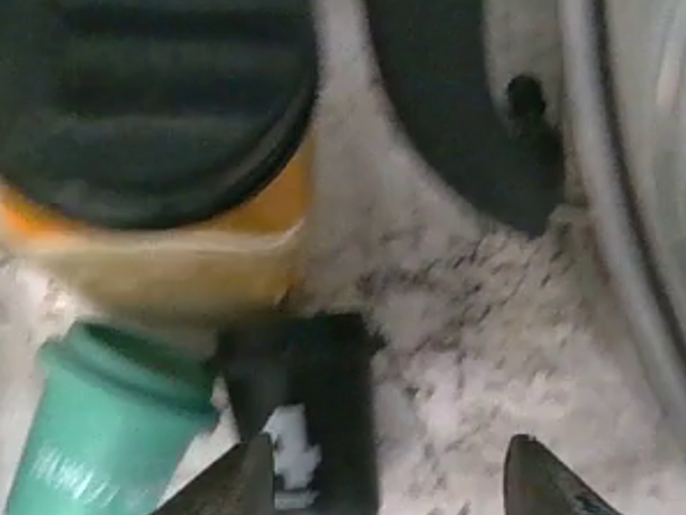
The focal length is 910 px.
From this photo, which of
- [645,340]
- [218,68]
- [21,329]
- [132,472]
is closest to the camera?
[218,68]

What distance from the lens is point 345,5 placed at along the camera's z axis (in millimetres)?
212

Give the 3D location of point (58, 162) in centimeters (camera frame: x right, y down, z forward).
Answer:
(-2.9, -0.9, 9.6)

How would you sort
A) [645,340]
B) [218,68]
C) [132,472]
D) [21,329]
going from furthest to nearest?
[21,329], [132,472], [645,340], [218,68]

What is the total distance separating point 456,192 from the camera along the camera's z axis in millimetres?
122

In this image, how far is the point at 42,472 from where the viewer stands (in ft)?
0.542

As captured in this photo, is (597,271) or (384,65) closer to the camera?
(384,65)

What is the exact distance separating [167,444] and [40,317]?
0.049 m

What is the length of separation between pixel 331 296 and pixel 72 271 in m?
0.075

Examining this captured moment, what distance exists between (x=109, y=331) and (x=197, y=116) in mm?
88

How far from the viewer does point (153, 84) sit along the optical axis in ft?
0.319

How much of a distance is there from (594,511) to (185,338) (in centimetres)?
11.3

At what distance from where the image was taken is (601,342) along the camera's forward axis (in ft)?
0.661

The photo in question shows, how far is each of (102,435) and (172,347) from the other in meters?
0.026

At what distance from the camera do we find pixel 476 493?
194mm

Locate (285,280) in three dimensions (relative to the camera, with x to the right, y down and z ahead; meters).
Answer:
(-0.009, 0.004, 0.152)

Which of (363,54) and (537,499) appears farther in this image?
(363,54)

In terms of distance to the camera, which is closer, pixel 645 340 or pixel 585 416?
pixel 645 340

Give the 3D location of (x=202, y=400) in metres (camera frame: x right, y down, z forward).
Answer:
(-0.026, 0.027, 0.169)

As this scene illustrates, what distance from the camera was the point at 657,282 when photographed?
12.2 centimetres

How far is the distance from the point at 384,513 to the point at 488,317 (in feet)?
0.161

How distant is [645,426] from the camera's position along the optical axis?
0.199 meters

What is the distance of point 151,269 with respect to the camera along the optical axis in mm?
131
